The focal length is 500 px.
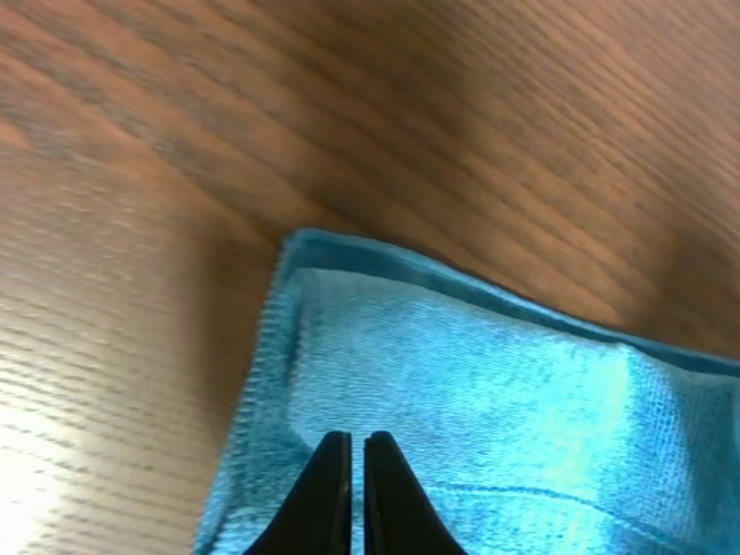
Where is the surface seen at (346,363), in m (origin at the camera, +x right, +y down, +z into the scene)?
(-0.008, 0.029, 0.169)

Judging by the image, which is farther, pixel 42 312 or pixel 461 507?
pixel 461 507

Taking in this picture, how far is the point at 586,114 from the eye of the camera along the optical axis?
0.209m

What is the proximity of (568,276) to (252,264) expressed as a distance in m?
0.129

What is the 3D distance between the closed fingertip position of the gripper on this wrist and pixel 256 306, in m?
0.076

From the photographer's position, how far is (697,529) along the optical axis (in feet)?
0.757

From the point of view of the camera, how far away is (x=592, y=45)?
20.8 centimetres

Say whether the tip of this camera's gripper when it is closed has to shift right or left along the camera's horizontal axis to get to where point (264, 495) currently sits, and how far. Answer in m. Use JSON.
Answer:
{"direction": "left", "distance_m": 0.030}

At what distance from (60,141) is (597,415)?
0.715ft

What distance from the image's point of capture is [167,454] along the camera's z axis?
15.1cm

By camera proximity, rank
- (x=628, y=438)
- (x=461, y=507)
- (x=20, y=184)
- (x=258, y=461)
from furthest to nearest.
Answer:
(x=628, y=438)
(x=461, y=507)
(x=258, y=461)
(x=20, y=184)

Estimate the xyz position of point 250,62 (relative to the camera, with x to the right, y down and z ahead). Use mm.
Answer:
(-38, -68, 156)

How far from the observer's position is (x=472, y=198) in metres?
0.189

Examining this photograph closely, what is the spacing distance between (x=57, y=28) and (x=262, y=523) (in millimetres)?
160

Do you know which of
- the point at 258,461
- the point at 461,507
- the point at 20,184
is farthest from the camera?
the point at 461,507

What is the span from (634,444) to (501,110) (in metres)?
0.153

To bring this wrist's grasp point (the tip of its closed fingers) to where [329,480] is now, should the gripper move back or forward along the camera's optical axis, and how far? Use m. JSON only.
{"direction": "back", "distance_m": 0.023}

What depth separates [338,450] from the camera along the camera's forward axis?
83 millimetres

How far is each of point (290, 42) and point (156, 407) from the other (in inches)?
4.83

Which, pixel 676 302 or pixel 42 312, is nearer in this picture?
pixel 42 312

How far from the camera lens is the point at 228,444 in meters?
0.158

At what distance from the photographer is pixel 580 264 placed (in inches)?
8.29

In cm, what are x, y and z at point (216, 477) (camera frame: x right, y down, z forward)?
(-4.9, 6.3, 15.7)

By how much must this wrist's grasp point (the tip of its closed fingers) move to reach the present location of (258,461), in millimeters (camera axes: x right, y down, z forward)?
(-32, 25, 64)

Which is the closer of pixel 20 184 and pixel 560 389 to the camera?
pixel 20 184

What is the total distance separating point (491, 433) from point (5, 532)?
15.8 centimetres

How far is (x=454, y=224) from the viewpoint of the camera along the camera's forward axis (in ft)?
0.612
